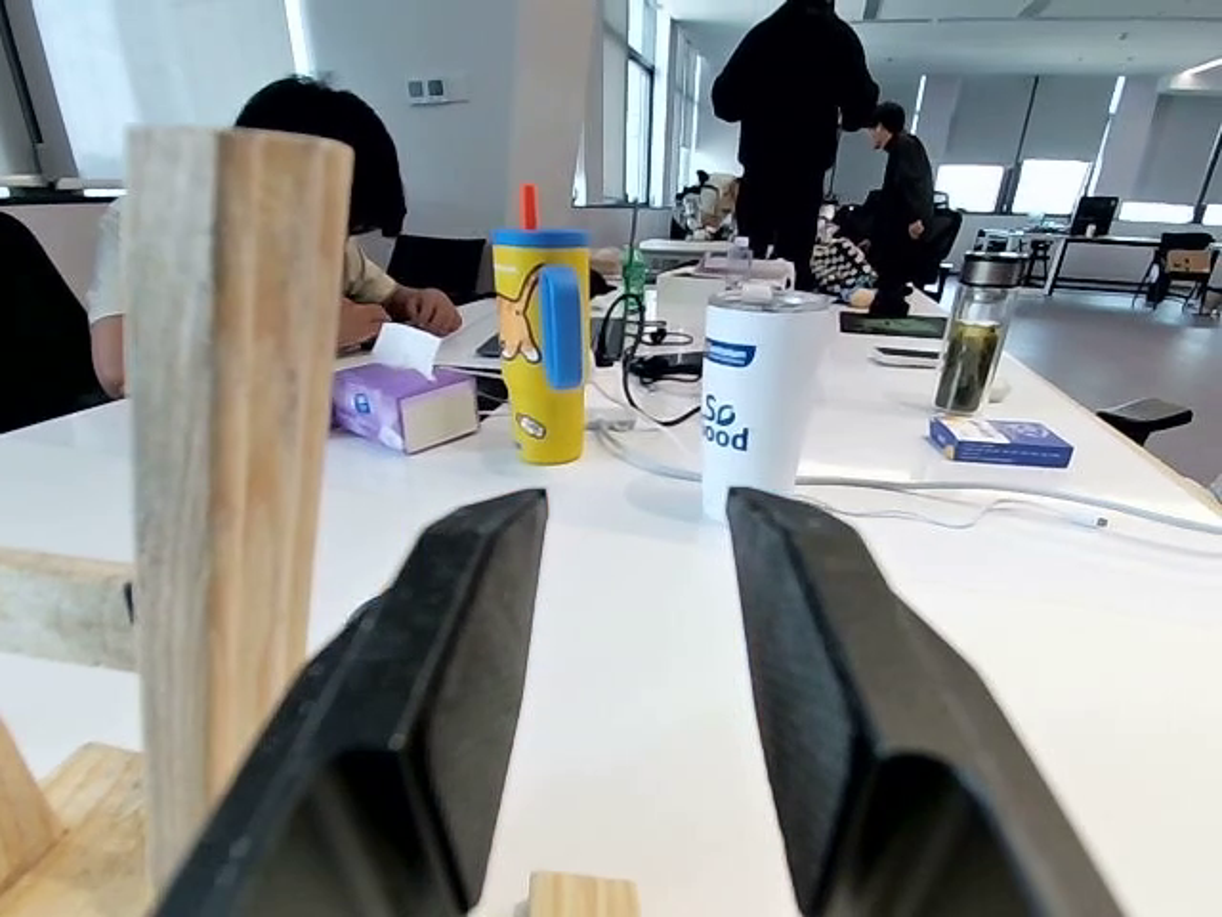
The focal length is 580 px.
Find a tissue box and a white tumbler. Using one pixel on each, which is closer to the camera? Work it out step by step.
Tissue box: at (413, 411), depth ≈ 56.6 cm
White tumbler: at (766, 335), depth ≈ 37.9 cm
Compare the depths: 37.9 < 56.6
Closer to the camera: white tumbler
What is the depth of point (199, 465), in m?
0.11
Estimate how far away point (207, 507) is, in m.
0.11
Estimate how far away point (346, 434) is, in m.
0.62
